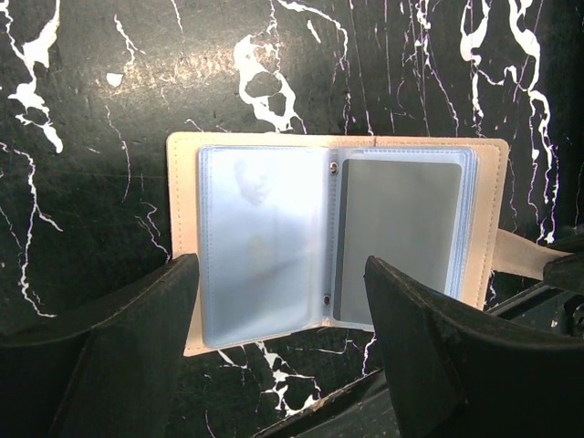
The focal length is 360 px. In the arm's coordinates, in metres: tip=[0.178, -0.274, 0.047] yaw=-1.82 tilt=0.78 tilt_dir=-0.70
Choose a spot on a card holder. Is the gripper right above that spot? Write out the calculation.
Card holder: at (280, 276)
Spot straight below the gripper: (263, 252)
Error right in the picture ≈ 0.010 m
Error up in the picture ≈ -0.013 m
Picture right, in the arm's axes = (cos(yaw), sin(yaw)) = (cos(-1.82), sin(-1.82)) = (-0.247, -0.969)
Picture up, in the arm's axes = (-sin(yaw), cos(yaw)) = (0.969, -0.247)
Move = error right * picture right + error up * picture up = 0.010 * (-0.247, -0.969) + (-0.013) * (0.969, -0.247) = (-0.015, -0.006) m
New position = tip + move = (0.178, -0.274) + (-0.015, -0.006) = (0.163, -0.280) m
Distance to move = sqrt((-0.015)^2 + (-0.006)^2) = 0.016 m
Lined up (within 0.02 m)? 0.016 < 0.02, so yes
